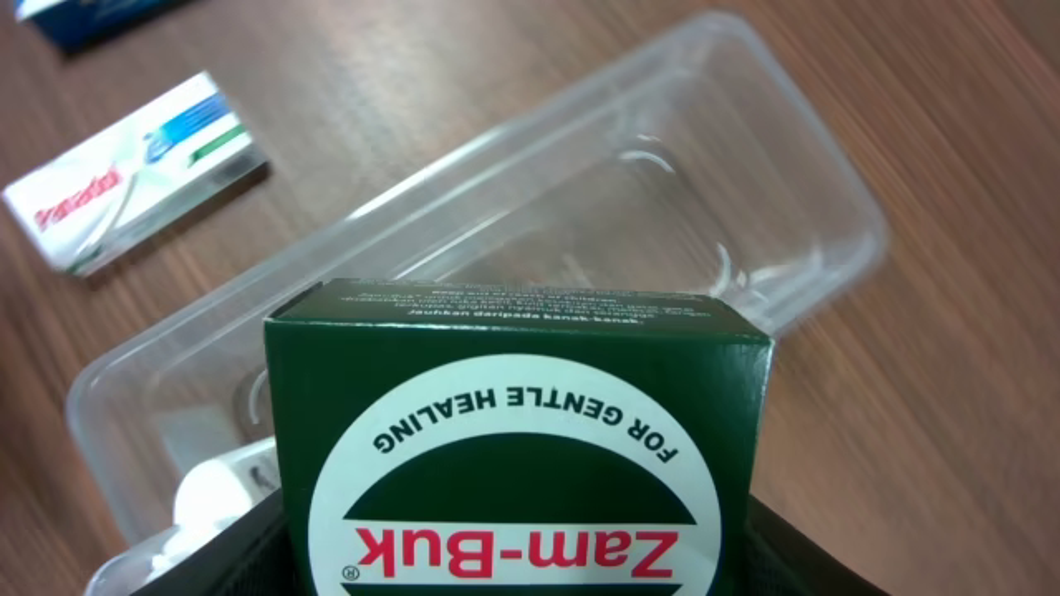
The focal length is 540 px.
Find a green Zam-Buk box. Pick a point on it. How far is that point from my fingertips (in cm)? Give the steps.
Where the fingertips would meet: pixel (523, 493), depth: about 9.5 cm
Green Zam-Buk box: pixel (517, 424), depth: about 6.9 cm
Ahead = object depth - fingertip depth = 6.9 - 9.5 = -2.6 cm
Right of the fingertips: about -0.1 cm
Down from the fingertips: about -1.8 cm
Straight-line distance = sqrt(ahead^2 + right^2 + down^2) = sqrt((-2.6)^2 + (-0.1)^2 + (-1.8)^2) = 3.2 cm
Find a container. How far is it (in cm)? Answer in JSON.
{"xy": [671, 182], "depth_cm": 33.0}
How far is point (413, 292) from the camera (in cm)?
8.3
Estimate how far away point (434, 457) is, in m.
0.070
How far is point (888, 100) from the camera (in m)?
0.348
